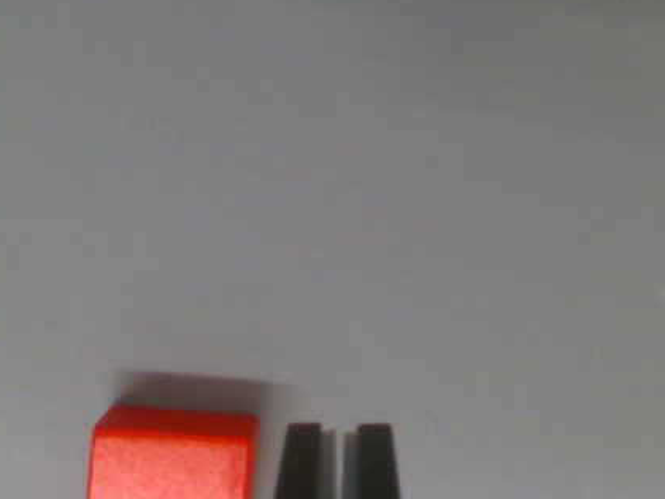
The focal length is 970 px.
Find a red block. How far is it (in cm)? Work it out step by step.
Location: (151, 452)
Edges: (92, 451), (252, 463)
Apparent size = sqrt((252 - 92)**2 + (463 - 451)**2) = 160 px
Actual size ~ 4.4 cm
Distance = focal length * actual size / apparent size = 970 * 4.4 / 160 = 26.7 cm
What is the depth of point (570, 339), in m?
0.289
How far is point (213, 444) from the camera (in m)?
0.267
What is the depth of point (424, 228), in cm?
28.8
